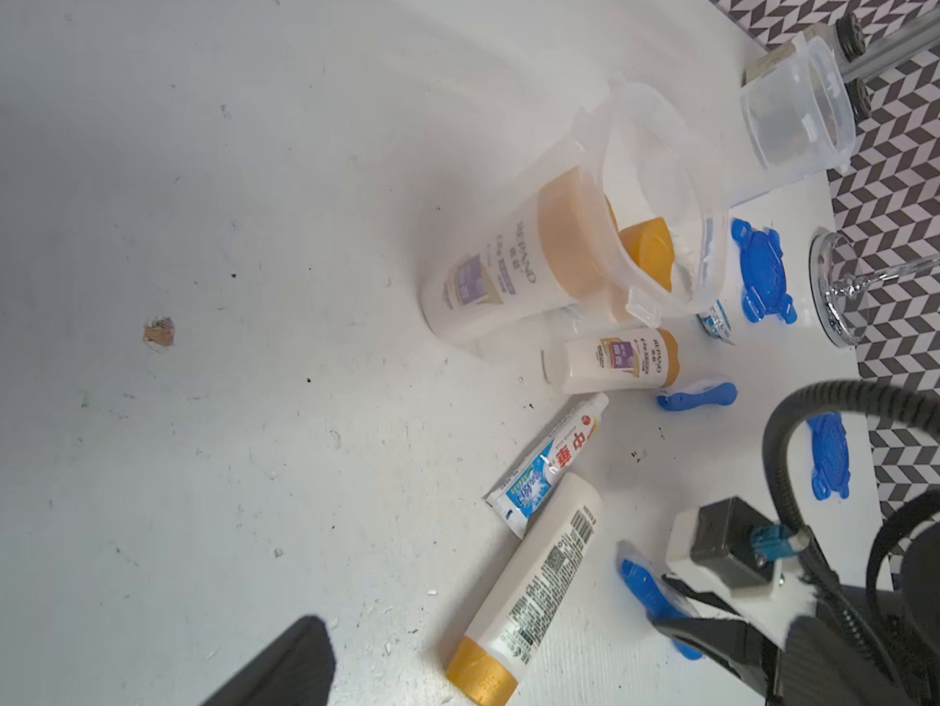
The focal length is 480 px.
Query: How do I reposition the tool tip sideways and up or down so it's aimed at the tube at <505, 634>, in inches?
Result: 0.6 inches to the left; 5.5 inches down
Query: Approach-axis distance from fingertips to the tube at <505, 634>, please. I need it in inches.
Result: 3.8 inches
